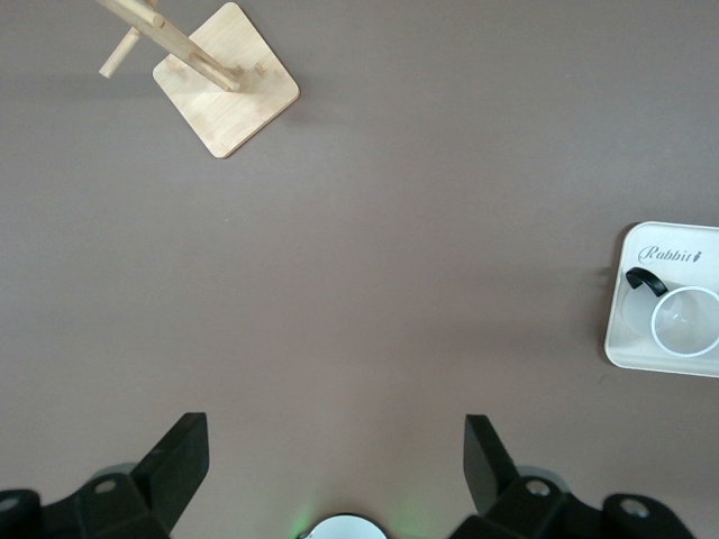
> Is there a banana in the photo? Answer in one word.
No
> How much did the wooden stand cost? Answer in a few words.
Can't tell from the photo.
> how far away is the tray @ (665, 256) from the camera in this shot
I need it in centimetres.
63.0
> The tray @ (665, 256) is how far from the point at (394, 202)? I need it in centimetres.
40.3
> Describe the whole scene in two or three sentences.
A mostly bare grey-brown surface is seen from above, with a wooden stand on a square base at the upper left and a white tray holding a clear cup with a black handle at the right. Two black gripper parts reach in from the bottom corners, and a white rounded object is partly visible between them at the bottom edge.
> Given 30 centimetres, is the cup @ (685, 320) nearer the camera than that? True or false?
False.
